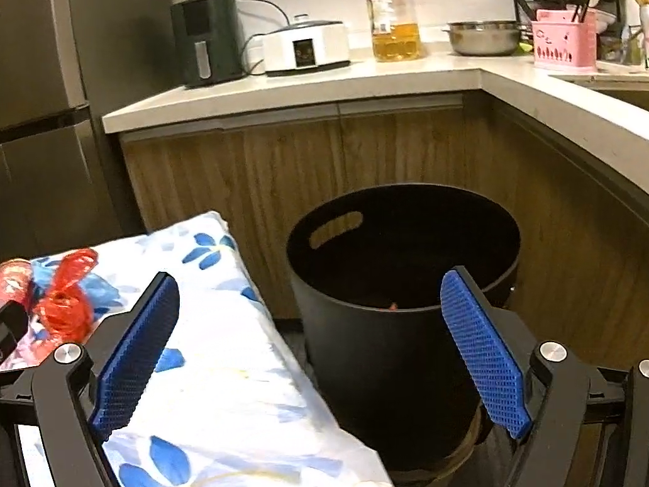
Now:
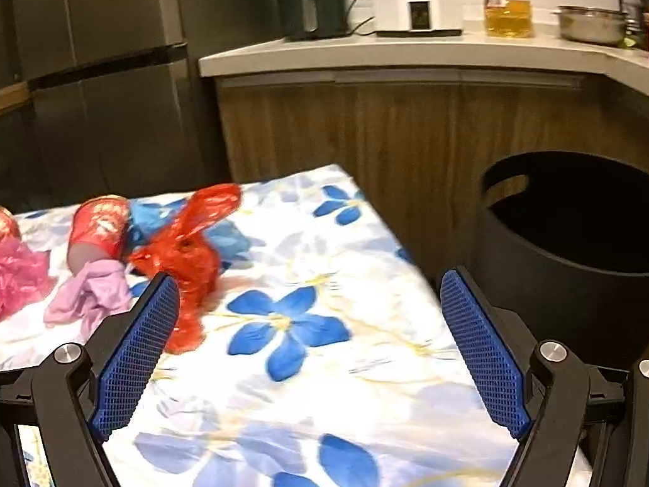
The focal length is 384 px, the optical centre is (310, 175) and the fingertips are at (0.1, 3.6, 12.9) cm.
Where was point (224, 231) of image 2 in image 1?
[96, 284]
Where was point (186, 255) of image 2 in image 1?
[61, 306]
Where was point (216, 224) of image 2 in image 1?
[84, 280]
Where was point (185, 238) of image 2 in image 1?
[59, 292]
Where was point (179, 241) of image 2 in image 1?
[54, 296]
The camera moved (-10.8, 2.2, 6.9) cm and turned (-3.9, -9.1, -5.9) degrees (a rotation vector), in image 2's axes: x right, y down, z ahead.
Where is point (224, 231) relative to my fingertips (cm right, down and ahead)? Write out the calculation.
In image 1: (96, 284)
Lens distortion: too large to triangulate
Depth by eye ≈ 32.4 cm
Right of the camera ≈ -7.4 cm
Down from the camera ≈ 4.8 cm
From the fingertips = (right, down, depth) - fingertips = (-7.4, 4.8, 32.4) - (0.1, 3.6, 12.9) = (-7.5, 1.2, 19.5) cm
Would closing now pinch that exact spot? no
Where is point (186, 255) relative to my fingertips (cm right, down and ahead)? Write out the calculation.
In image 1: (61, 306)
Lens distortion: too large to triangulate
Depth by eye ≈ 27.1 cm
Right of the camera ≈ -9.2 cm
Down from the camera ≈ 6.0 cm
From the fingertips = (right, down, depth) - fingertips = (-9.2, 6.0, 27.1) - (0.1, 3.6, 12.9) = (-9.3, 2.4, 14.2) cm
Would closing now pinch that exact spot? no
